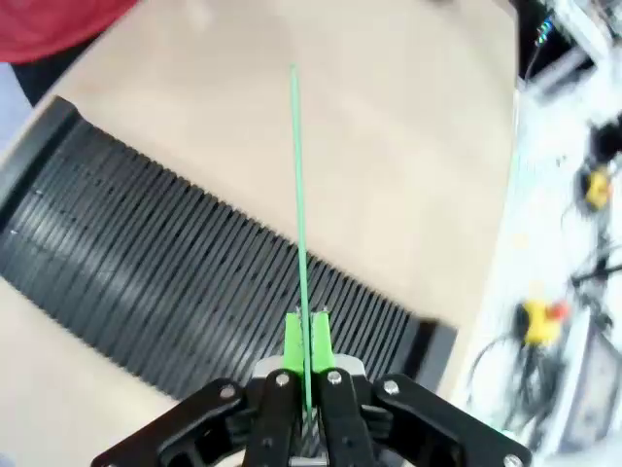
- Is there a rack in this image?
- yes
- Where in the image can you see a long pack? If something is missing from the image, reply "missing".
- missing
